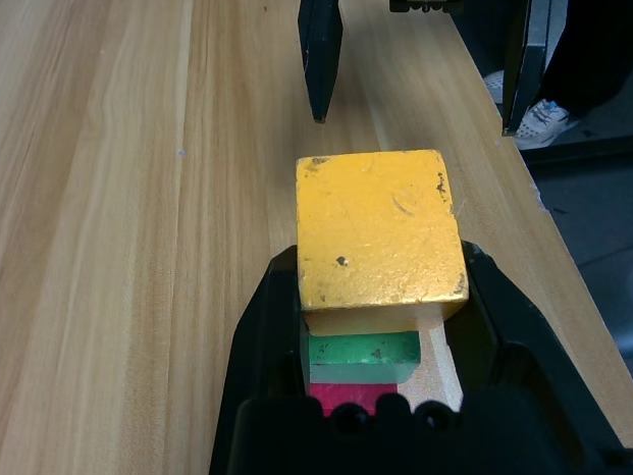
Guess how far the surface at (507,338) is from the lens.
79 mm
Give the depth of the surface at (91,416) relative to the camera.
200 mm
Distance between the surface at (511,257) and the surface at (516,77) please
113 mm
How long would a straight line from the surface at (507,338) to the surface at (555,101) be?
1333 mm
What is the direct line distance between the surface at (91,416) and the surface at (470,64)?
343 mm
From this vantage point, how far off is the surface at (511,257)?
231 mm
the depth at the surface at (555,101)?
1160 mm
